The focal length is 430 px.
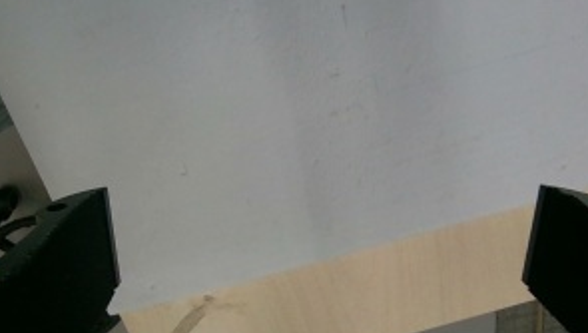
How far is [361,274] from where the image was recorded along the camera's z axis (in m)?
0.374

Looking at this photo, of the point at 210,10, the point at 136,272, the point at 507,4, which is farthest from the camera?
the point at 136,272

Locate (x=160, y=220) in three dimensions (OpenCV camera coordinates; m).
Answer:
(-0.100, 0.040, 0.320)

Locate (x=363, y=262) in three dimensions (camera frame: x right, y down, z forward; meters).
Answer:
(0.059, 0.081, 0.370)

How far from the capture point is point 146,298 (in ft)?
1.107

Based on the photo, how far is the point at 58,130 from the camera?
0.292 metres

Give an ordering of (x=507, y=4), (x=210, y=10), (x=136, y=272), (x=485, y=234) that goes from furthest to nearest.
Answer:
(x=485, y=234)
(x=136, y=272)
(x=507, y=4)
(x=210, y=10)

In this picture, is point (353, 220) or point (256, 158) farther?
point (353, 220)

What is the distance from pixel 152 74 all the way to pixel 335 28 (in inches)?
5.02

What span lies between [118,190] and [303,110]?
0.480 ft

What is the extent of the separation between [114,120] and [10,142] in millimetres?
679

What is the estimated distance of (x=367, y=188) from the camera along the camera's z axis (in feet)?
1.094

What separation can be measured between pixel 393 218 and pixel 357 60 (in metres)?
0.125

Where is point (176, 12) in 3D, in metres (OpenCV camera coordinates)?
(-0.077, -0.100, 0.280)

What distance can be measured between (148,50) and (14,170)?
72.7cm

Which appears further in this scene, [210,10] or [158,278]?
[158,278]

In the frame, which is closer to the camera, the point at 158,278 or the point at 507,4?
the point at 507,4

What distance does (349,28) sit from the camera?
0.972 feet

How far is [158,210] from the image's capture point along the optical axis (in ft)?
1.042

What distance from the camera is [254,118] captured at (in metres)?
0.306

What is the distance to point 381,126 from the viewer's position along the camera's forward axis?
320 millimetres

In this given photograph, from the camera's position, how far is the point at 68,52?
0.279 meters

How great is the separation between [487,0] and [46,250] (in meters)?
0.316
